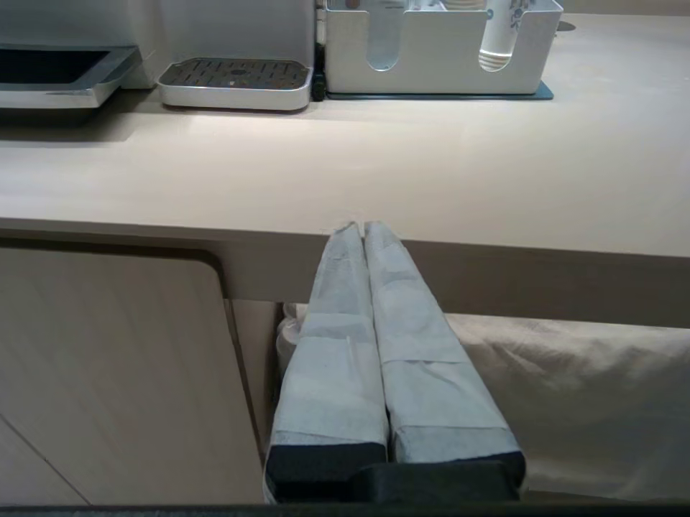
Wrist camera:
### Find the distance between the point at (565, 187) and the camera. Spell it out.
Forty-eight centimetres.

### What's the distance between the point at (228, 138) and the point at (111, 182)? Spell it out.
Fourteen centimetres.

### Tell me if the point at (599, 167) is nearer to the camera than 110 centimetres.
Yes.

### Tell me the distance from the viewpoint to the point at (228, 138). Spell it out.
Fifty-three centimetres.

